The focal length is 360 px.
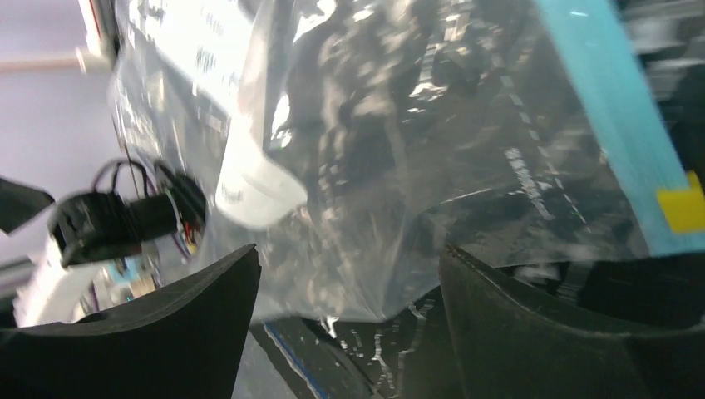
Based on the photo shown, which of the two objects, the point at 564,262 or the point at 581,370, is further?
the point at 564,262

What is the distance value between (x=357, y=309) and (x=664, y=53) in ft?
0.674

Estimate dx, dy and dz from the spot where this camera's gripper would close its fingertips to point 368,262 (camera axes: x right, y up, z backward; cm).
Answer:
(1.1, -1.7, -7.2)

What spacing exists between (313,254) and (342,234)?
0.046 meters

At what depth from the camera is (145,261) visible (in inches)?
34.68

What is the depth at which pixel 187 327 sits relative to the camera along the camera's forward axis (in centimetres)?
8.4

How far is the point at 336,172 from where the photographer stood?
0.218 m

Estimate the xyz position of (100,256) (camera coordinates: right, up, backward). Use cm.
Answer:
(-30.0, -6.3, -42.3)

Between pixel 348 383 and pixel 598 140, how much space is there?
0.857 ft

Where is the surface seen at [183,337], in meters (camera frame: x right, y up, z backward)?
(-0.039, -0.031, -0.082)

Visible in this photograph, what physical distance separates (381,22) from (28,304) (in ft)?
2.033

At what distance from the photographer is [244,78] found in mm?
269

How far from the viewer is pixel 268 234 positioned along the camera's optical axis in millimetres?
320

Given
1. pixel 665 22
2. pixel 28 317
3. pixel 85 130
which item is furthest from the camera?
pixel 85 130

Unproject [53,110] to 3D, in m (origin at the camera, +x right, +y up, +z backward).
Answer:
(-0.515, 0.160, -0.613)

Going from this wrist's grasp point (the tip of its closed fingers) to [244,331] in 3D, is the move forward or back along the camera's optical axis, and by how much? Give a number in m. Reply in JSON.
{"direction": "back", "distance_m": 0.023}

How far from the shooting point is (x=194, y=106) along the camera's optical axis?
363 mm

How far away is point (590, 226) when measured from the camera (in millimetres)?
120

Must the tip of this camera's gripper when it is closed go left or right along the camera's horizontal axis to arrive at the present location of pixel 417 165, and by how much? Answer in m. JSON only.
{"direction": "right", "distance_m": 0.032}

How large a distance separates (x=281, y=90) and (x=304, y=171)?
5.5 centimetres

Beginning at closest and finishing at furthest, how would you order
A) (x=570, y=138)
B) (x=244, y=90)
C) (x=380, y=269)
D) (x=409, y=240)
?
1. (x=570, y=138)
2. (x=409, y=240)
3. (x=380, y=269)
4. (x=244, y=90)

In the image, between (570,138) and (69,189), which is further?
(69,189)

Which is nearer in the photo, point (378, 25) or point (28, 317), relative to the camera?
point (378, 25)

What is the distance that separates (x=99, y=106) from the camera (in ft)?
2.160

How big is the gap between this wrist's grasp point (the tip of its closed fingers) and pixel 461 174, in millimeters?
57

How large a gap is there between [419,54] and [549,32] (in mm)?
51

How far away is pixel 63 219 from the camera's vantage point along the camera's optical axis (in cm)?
41.4
